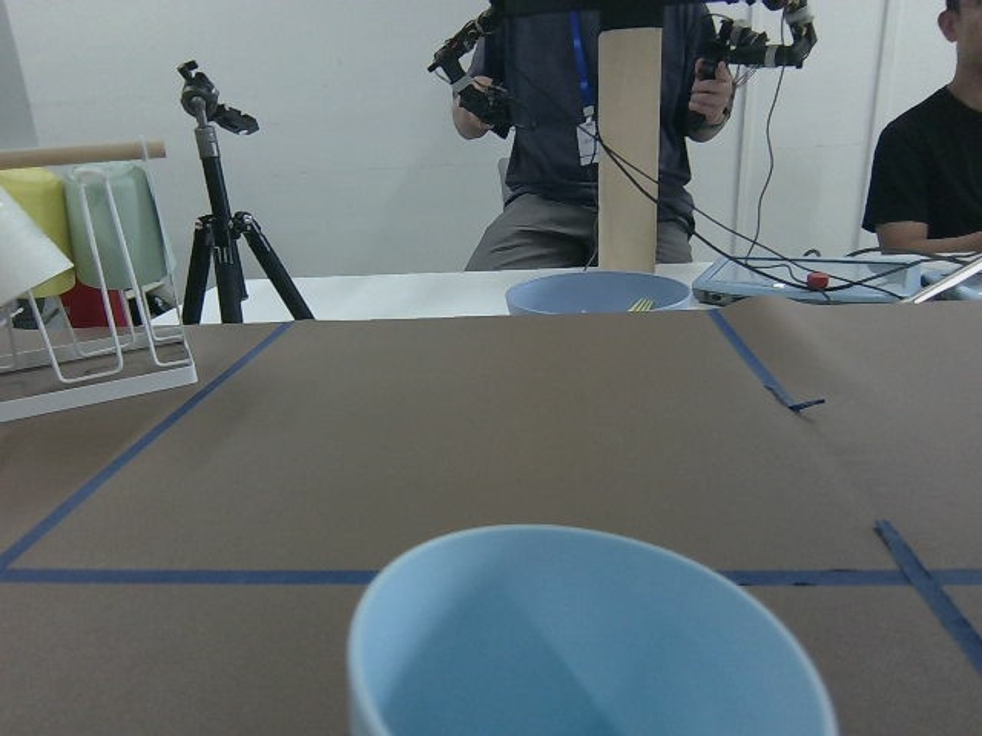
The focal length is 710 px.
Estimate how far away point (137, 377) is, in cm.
52.7
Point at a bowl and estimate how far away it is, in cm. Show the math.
Location: (585, 292)
Edges: (506, 294), (689, 288)
Size in the image = √((689 - 506)² + (294 - 288)²) = 183 px
Actual size ≈ 19.7 cm
Distance = focal length × actual size / size in the image = 710 × 19.7 / 183 = 76.4 cm
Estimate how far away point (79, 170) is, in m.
0.49
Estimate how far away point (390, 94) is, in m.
2.36
